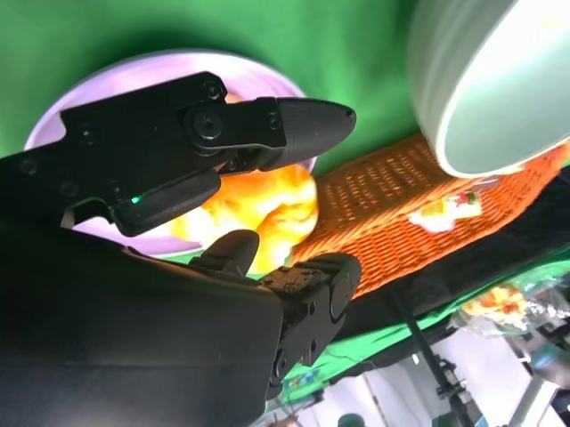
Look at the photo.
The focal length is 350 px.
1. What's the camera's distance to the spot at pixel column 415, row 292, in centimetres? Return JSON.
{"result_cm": 86.4}
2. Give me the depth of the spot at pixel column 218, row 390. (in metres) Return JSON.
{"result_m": 0.067}
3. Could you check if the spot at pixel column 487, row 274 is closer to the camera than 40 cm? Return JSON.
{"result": false}
